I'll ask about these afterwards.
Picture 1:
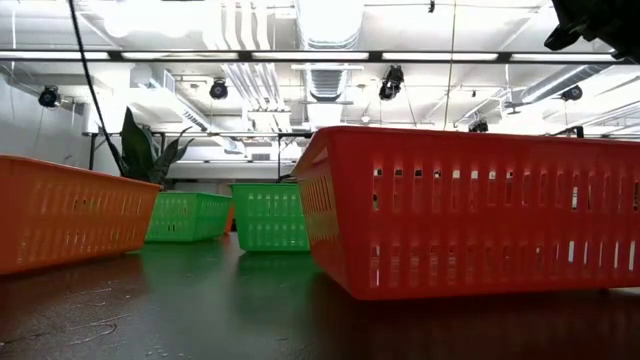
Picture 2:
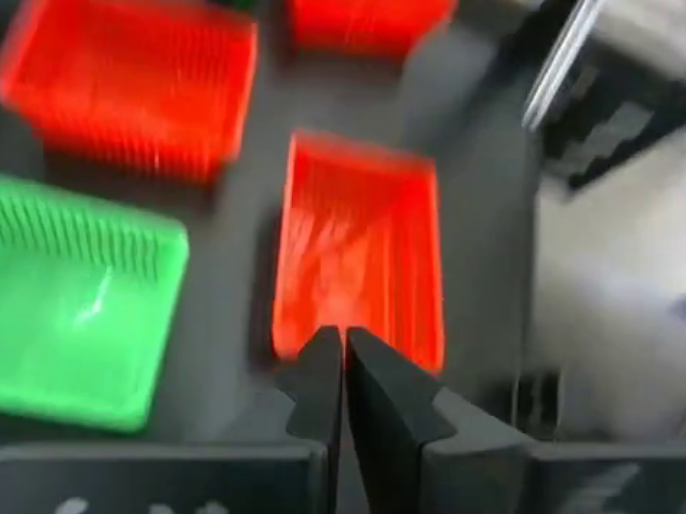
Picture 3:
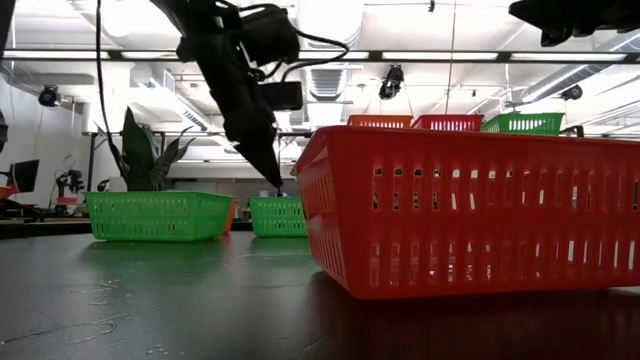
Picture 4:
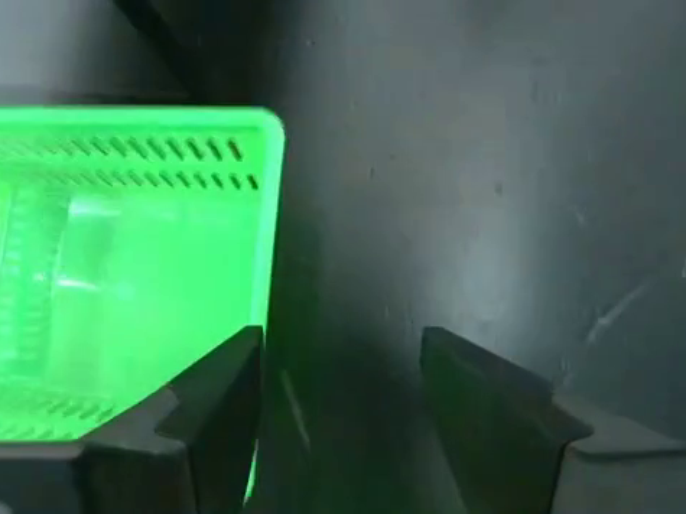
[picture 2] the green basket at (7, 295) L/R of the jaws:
left
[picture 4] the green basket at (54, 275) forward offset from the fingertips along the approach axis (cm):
10
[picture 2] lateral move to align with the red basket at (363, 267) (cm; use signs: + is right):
+4
